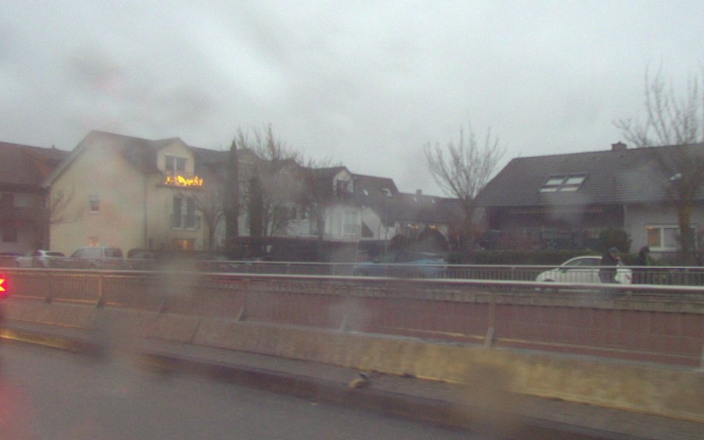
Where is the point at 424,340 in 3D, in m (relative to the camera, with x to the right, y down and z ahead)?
(1.98, 3.18, 16.37)

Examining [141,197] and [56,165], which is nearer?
[141,197]

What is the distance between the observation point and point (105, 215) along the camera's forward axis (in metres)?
42.8

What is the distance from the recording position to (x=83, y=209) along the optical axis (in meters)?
44.1

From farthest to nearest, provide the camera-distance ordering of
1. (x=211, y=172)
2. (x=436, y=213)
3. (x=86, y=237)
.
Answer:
(x=436, y=213) → (x=211, y=172) → (x=86, y=237)

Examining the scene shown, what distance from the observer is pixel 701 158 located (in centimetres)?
1275

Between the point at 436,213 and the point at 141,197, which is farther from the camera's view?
the point at 436,213

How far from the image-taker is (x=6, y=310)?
8.42 m

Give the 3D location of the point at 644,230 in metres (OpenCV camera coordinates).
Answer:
(15.90, 0.53, 32.36)

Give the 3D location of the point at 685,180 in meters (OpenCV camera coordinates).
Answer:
(7.85, -0.91, 13.98)

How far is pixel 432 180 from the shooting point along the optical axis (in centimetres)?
1881

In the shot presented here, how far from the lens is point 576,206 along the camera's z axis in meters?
34.2

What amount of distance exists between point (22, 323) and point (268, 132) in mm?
31576

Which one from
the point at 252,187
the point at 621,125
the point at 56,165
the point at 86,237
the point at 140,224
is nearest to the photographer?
the point at 621,125

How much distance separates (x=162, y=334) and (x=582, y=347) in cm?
918

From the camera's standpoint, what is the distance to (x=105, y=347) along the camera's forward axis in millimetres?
9249

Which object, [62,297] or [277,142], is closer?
[62,297]

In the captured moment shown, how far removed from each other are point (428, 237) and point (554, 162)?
11864 mm

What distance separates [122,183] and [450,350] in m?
32.1

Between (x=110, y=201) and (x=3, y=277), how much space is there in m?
36.2

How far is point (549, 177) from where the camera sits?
3815 centimetres

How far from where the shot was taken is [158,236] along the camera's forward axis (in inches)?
1637

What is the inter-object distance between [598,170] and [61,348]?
1335 inches
